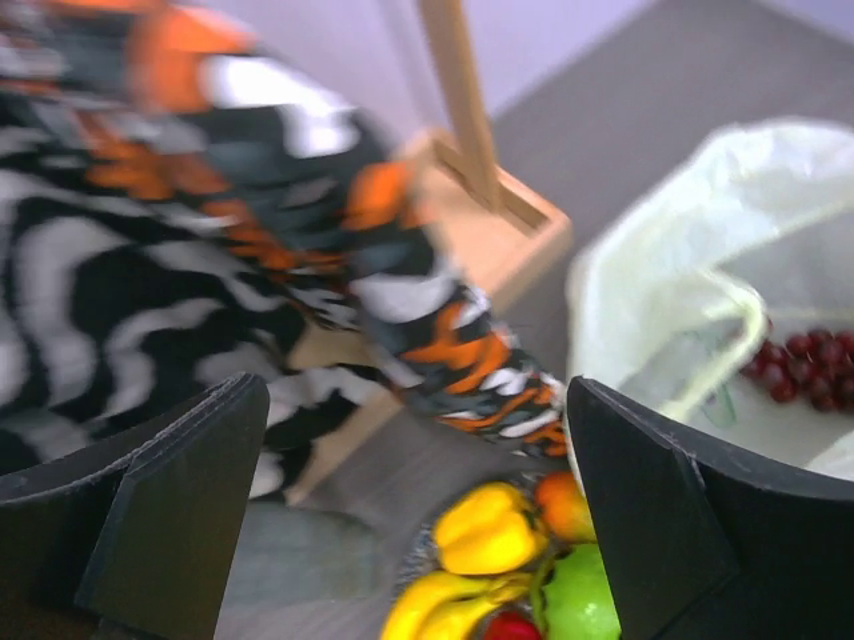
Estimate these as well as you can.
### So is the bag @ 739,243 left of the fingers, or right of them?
right

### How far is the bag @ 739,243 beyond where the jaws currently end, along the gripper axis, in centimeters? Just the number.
21.7

